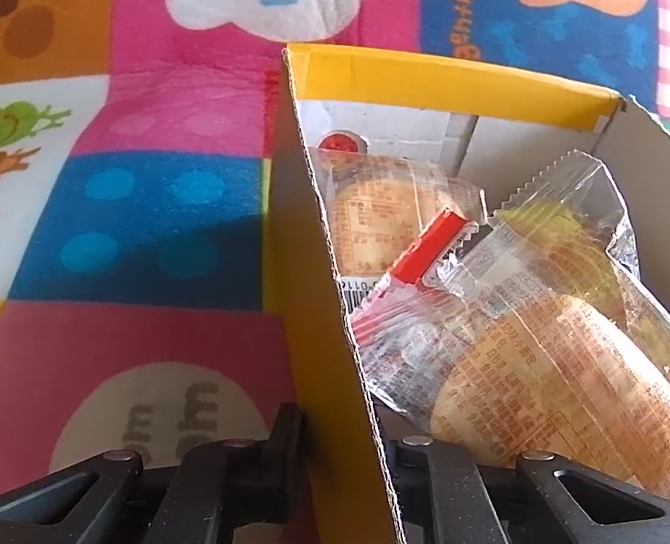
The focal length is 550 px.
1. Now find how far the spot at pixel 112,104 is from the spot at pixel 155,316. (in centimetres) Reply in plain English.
A string stretched from the spot at pixel 155,316 to the spot at pixel 112,104 would measure 17.5cm.
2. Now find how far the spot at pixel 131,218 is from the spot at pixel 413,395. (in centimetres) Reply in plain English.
A string stretched from the spot at pixel 413,395 to the spot at pixel 131,218 would measure 14.9cm.
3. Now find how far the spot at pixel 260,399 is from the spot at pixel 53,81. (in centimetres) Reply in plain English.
A string stretched from the spot at pixel 53,81 to the spot at pixel 260,399 would measure 26.0cm.
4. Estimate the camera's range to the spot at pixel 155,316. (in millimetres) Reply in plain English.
The spot at pixel 155,316 appears at a camera distance of 186mm.
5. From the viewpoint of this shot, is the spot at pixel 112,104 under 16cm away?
no
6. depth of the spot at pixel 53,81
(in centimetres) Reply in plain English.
From the lens, the spot at pixel 53,81 is about 30.0cm away.
